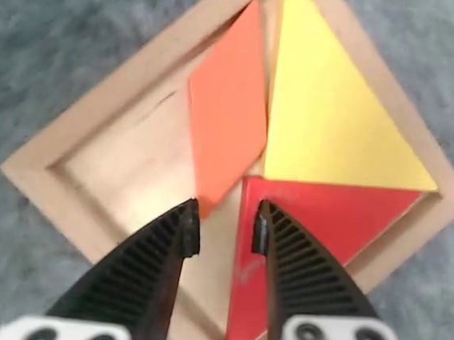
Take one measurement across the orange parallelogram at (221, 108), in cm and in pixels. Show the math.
True size ≈ 2.8 cm
Edges: (188, 110), (266, 107)
Size in the image = √((266 − 188)² + (110 − 107)²) = 78 px
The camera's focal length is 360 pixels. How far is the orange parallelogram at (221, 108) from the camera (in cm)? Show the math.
Depth = focal length × true size / size in the image = 360 × 2.8 / 78 = 12.9 cm
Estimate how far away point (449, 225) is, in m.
0.15
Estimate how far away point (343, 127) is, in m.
0.13
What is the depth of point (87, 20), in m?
0.12
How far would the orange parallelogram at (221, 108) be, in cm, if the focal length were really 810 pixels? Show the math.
Depth = focal length × true size / size in the image = 810 × 2.8 / 78 = 29.1 cm
